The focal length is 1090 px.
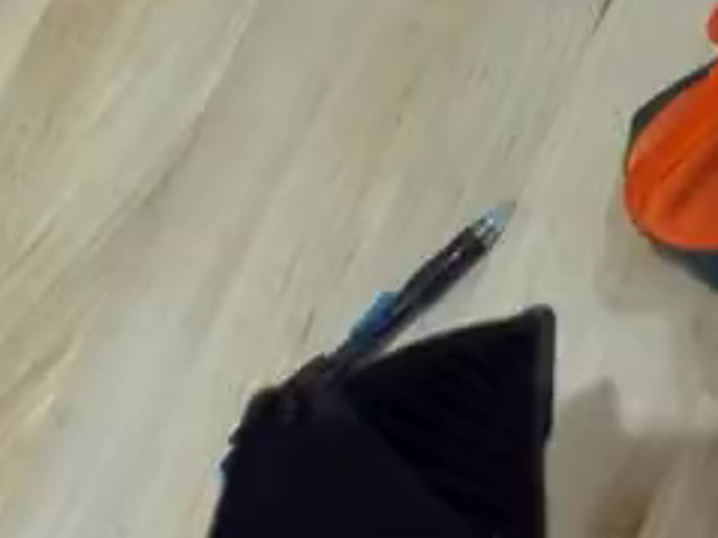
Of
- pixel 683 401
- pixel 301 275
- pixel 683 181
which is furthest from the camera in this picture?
pixel 301 275

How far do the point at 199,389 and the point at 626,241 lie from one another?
172 mm

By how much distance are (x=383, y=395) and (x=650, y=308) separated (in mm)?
240

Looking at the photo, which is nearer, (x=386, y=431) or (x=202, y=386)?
(x=386, y=431)

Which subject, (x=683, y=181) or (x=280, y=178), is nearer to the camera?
(x=683, y=181)

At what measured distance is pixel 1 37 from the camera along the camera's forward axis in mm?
508

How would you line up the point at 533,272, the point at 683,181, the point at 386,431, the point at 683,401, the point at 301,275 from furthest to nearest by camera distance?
1. the point at 301,275
2. the point at 533,272
3. the point at 683,401
4. the point at 683,181
5. the point at 386,431

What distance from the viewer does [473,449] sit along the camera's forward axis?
16.1 centimetres

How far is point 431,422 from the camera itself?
0.17 metres

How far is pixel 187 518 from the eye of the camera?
423 millimetres

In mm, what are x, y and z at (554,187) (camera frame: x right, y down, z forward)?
(74, -31, 410)

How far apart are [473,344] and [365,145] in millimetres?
270

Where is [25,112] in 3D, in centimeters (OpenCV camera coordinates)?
(-13.7, -6.6, 49.4)

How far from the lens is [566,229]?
0.40 metres

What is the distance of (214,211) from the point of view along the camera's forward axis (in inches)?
17.84

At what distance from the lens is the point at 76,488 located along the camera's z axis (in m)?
0.44

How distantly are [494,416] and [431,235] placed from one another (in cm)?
25.8

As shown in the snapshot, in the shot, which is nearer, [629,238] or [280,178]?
[629,238]

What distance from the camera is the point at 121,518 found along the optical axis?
0.43 m

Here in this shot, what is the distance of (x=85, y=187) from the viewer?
47.5cm

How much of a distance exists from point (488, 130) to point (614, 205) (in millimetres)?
59

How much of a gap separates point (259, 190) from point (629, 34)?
0.520 feet

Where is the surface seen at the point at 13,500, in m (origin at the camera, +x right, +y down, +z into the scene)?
(-0.129, 0.089, 0.448)
